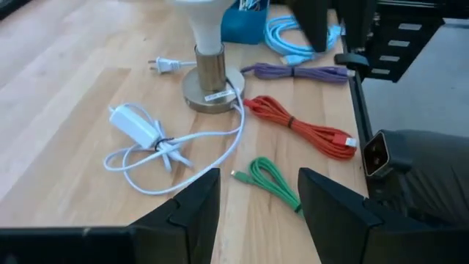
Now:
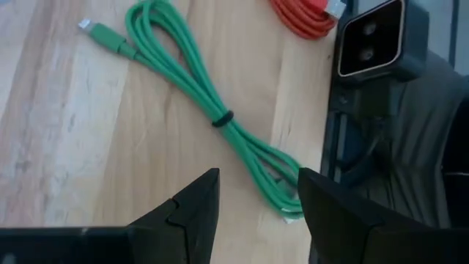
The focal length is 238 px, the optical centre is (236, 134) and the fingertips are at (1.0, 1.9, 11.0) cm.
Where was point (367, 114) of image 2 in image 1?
[393, 195]
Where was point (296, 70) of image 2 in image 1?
[339, 177]
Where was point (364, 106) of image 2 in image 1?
[390, 190]
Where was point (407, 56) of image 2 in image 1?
[395, 157]
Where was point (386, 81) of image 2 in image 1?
[394, 173]
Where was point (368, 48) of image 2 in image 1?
[376, 157]
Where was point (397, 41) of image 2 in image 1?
[386, 151]
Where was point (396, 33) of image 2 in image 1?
[384, 148]
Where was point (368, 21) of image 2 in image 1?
[373, 144]
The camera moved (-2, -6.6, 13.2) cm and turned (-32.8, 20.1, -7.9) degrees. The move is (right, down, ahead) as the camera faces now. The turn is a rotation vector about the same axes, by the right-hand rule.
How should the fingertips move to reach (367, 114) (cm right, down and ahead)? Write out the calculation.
Match in image 1: (393, 195)
Lens distortion: small
Without the rotation = (393, 195) rotated by (32.8, -20.1, 7.9) degrees = (292, 68)
Disparity in x = 292 - 367 = -75 px
Pixels from centre = 292 - 236 = 56 px
Depth = (focal length · move right - pixels from centre · move ahead) / disparity = (238 · (-2) - 56 · 13.2) / (-75) = (-476 - 739.2) / (-75) = -1215.2 / (-75) = 16.2 cm
Right of the camera = (x - centre x) · depth / focal length = (367 - 236) · 16.2 / 238 = 8.9 cm
Down from the camera = (y - centre y) · depth / focal length = (114 - 134) · 16.2 / 238 = -1.4 cm
Offset = (right, down, depth) - fingertips = (8.9, -1.4, 16.2) - (1.0, 1.9, 11.0) = (7.9, -3.3, 5.2) cm
If I closed now, would that point be between the fingertips? no
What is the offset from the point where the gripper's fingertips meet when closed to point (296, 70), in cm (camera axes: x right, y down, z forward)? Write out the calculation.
Match in image 1: (339, 177)
Lens distortion: small
Without the rotation = (339, 177) rotated by (32.8, -20.1, 7.9) degrees = (254, 44)
Disparity in x = 254 - 296 = -42 px
Pixels from centre = 254 - 236 = 18 px
Depth = (focal length · move right - pixels from centre · move ahead) / disparity = (238 · (-2) - 18 · 13.2) / (-42) = (-476 - 237.6) / (-42) = -713.6 / (-42) = 17.0 cm
Right of the camera = (x - centre x) · depth / focal length = (296 - 236) · 17.0 / 238 = 4.3 cm
Down from the camera = (y - centre y) · depth / focal length = (70 - 134) · 17.0 / 238 = -4.6 cm
Offset = (right, down, depth) - fingertips = (4.3, -4.6, 17.0) - (1.0, 1.9, 11.0) = (3.3, -6.5, 6.0) cm
If I closed now, would that point be between the fingertips? no
